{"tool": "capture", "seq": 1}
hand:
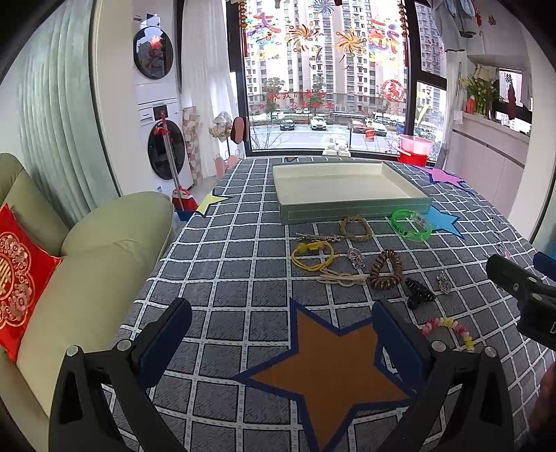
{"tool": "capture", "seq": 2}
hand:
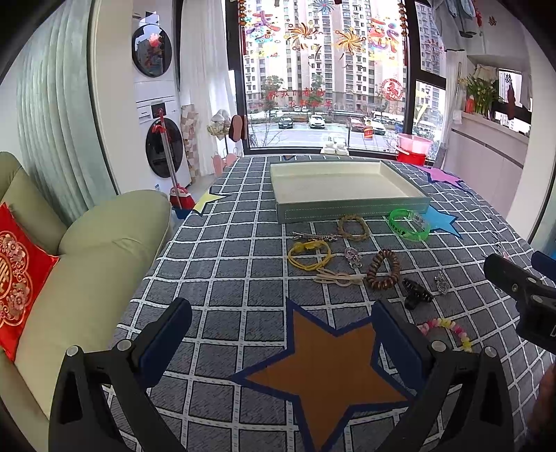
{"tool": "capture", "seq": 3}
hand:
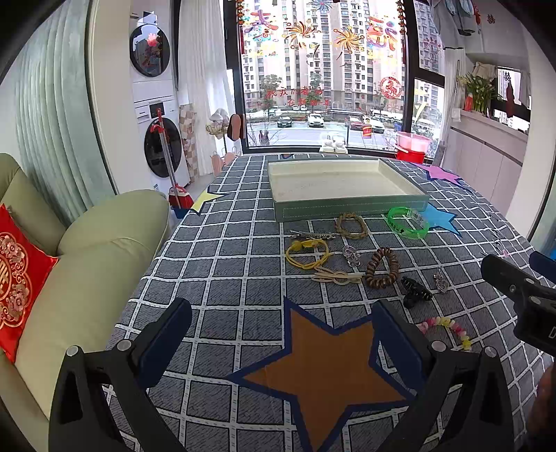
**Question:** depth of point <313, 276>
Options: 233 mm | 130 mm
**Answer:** 233 mm

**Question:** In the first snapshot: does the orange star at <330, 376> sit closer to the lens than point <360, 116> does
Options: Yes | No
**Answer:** Yes

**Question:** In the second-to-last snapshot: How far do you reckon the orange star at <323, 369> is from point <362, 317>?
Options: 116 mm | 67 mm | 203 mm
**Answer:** 67 mm

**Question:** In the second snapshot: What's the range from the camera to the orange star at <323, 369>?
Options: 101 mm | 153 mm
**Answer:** 153 mm

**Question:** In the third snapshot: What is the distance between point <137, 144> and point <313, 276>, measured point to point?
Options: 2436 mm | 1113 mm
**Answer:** 1113 mm

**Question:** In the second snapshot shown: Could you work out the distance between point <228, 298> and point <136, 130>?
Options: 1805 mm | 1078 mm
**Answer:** 1078 mm

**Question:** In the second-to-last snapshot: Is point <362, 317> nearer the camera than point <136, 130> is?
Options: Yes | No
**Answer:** Yes

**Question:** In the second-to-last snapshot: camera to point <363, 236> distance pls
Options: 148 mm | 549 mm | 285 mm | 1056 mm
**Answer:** 285 mm

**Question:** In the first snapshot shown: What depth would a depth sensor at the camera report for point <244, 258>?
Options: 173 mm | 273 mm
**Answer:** 273 mm

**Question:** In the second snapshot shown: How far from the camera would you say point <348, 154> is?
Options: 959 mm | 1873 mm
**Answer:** 1873 mm

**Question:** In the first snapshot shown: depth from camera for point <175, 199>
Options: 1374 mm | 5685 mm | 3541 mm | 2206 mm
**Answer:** 1374 mm

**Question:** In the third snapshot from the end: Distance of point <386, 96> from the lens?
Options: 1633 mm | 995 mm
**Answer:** 1633 mm

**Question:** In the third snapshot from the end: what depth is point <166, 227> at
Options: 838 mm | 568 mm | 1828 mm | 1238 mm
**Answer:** 568 mm

